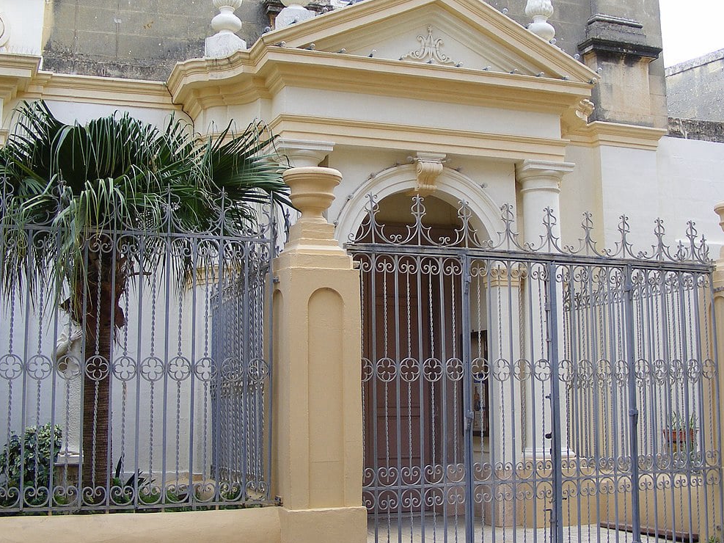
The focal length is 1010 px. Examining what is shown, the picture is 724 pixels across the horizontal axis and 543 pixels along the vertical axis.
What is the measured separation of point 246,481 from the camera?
6.68 meters

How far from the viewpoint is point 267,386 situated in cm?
673

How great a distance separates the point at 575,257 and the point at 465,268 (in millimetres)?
999

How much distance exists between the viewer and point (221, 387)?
23.0ft

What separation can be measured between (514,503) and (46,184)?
3.89 m

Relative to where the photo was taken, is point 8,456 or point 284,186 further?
point 284,186

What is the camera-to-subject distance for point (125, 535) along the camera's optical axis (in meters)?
6.05

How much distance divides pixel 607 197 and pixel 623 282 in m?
4.41

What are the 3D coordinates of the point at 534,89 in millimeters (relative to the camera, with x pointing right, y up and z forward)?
(1804, 1908, 10439)

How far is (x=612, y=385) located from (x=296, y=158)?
3.81 m

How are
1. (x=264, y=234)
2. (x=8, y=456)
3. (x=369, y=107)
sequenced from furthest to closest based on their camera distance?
(x=369, y=107) > (x=264, y=234) > (x=8, y=456)

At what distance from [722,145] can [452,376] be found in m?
7.75

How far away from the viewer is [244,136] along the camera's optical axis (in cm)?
734

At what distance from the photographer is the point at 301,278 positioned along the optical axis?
256 inches

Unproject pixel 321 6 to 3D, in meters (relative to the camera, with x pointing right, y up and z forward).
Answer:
(-0.47, 3.06, 11.59)

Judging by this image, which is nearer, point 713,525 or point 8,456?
point 8,456

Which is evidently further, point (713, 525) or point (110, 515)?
point (713, 525)

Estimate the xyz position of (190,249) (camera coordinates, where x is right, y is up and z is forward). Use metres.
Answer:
(-1.12, 0.14, 6.61)

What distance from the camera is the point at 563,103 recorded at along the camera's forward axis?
1071 centimetres

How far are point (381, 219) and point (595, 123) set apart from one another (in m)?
2.92

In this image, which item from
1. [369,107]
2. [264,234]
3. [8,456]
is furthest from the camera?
[369,107]

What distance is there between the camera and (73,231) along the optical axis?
606cm

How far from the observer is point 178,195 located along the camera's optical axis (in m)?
6.82
